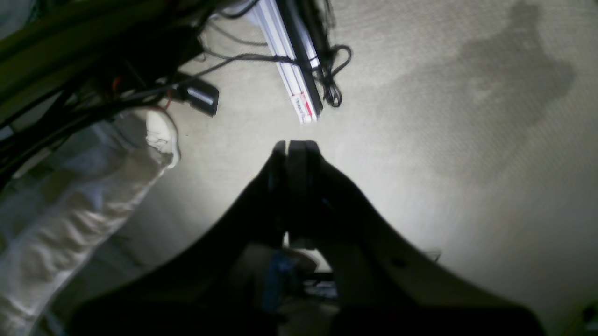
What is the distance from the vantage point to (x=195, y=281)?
5.2 centimetres

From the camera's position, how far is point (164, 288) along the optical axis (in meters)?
0.050

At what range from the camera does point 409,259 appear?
0.195 ft
